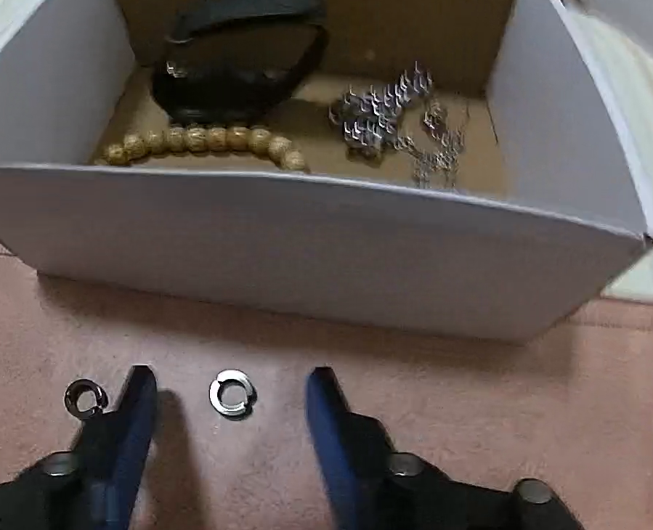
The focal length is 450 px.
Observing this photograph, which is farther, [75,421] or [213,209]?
[75,421]

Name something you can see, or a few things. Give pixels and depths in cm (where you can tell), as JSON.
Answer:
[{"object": "black watch", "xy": [234, 62]}, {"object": "wooden bead bracelet", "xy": [213, 143]}, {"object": "white cardboard box", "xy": [307, 250], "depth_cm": 9.8}]

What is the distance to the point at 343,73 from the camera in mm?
180

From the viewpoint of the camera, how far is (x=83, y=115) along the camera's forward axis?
14.5 centimetres

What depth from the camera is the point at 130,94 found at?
6.67 inches

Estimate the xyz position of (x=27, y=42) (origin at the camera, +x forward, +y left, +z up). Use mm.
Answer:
(104, 89, 71)

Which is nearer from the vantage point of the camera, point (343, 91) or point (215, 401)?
point (215, 401)

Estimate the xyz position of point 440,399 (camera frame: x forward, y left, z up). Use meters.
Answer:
(0.121, -0.034, -0.038)

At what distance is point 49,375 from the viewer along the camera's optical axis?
0.113 metres

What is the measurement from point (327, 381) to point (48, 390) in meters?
0.083

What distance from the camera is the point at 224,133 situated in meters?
0.155

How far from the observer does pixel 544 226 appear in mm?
81

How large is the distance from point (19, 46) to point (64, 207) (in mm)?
64

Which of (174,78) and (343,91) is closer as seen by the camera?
(174,78)

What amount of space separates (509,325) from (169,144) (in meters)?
0.130

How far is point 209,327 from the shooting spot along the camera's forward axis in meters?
0.125

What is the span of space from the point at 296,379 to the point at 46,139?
0.113 meters

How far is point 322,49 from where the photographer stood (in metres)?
0.149
